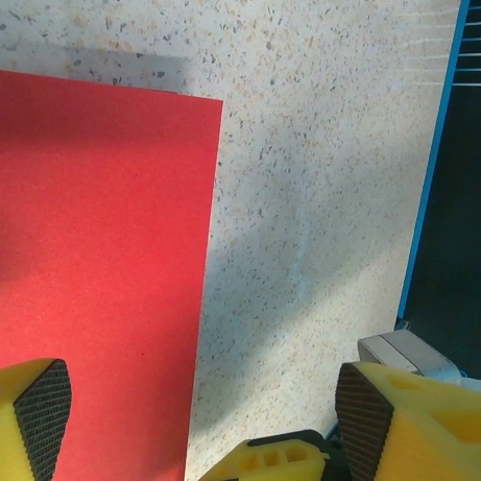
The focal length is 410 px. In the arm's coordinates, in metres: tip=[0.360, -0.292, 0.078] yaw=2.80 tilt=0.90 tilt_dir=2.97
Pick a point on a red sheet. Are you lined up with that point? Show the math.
Red sheet: pixel (62, 191)
Spot straight below the gripper: (64, 303)
Offset right in the picture ≈ 0.003 m
Offset up in the picture ≈ 0.036 m
Picture right, in the arm's axes = (cos(yaw), sin(yaw)) = (cos(2.80), sin(2.80)) = (-0.942, 0.335)
Picture up, in the arm's axes = (-sin(yaw), cos(yaw)) = (-0.335, -0.942)
Move = offset right × picture right + offset up × picture up = 0.003 × (-0.942, 0.335) + 0.036 × (-0.335, -0.942) = (-0.015, -0.033) m
Target = tip + move = (0.360, -0.292) + (-0.015, -0.033) = (0.345, -0.325) m
Length of the move = √((-0.015)² + (-0.033)²) = 0.036 m
Lined up (within 0.02 m)? 0.036 ≥ 0.02, so no
